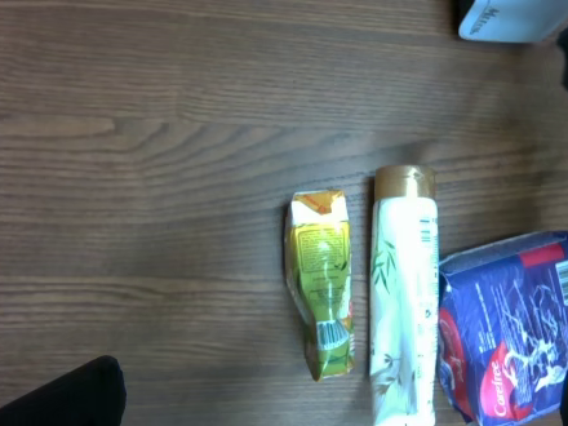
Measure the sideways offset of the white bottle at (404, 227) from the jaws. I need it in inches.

2.0 in right

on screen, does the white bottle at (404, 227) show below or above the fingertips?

above

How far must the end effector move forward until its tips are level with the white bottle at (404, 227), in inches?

8.2 in

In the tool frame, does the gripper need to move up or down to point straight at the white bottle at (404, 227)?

down

